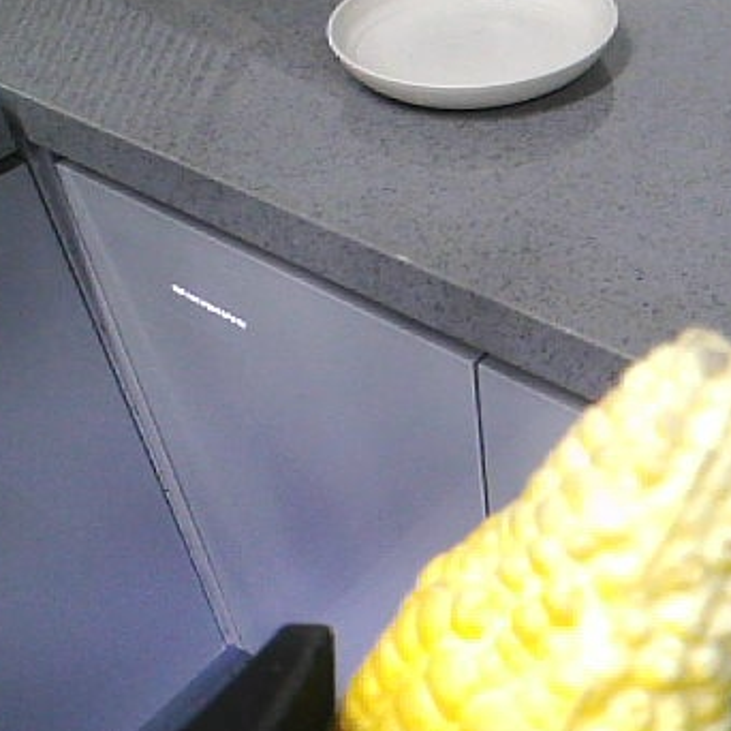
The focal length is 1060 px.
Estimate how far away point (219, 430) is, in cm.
97.9
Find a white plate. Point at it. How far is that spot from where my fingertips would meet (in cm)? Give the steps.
Where the fingertips would meet: pixel (516, 700), depth ≈ 12.0 cm
White plate: pixel (469, 33), depth ≈ 79.4 cm
Forward = object depth − fingertip depth = 79.4 − 12.0 = 67.4 cm
Right of the fingertips ≈ -3.5 cm
Down from the fingertips ≈ -33.1 cm
Total distance = √(forward² + right² + down²) = √(67.4² + (-3.5)² + (-33.1)²) = 75.2 cm
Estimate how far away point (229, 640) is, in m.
1.407
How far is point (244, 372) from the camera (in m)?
0.866
